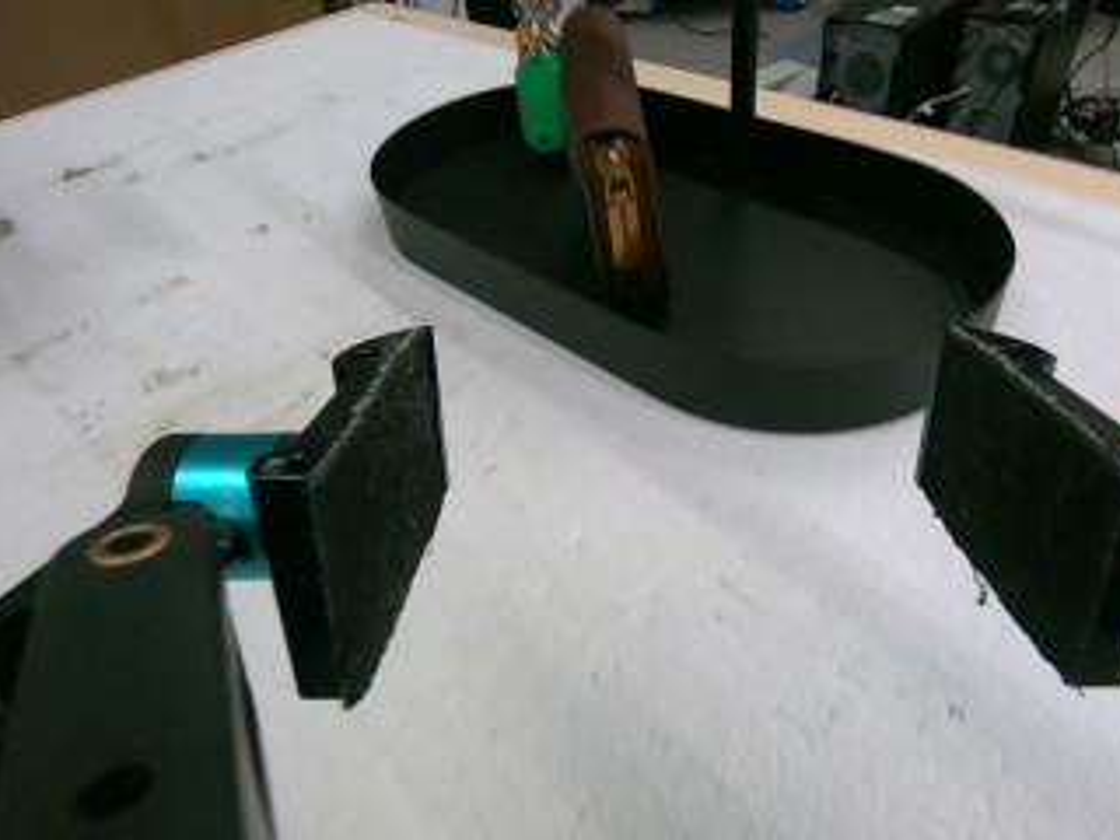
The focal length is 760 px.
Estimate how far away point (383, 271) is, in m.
0.34
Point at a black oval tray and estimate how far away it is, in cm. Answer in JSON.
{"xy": [841, 253], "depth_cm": 32.0}
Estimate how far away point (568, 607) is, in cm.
20.6
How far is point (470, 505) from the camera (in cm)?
23.5
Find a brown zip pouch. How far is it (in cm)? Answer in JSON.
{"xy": [610, 152], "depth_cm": 24.0}
